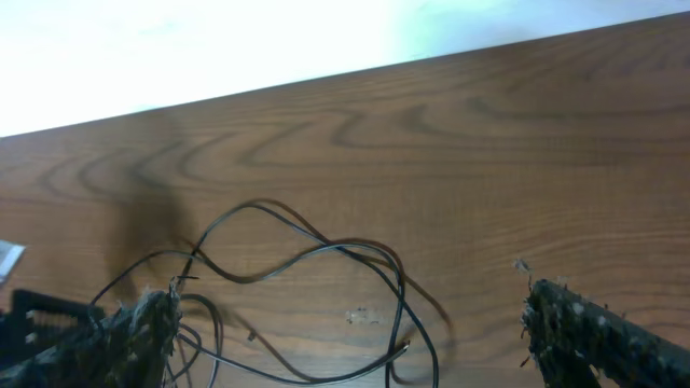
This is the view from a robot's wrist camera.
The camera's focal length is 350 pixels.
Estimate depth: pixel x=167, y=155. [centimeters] 52.7 centimetres.
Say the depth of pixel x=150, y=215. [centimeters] 50.7 centimetres.
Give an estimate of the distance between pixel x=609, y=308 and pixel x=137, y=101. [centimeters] 66.1 centimetres.
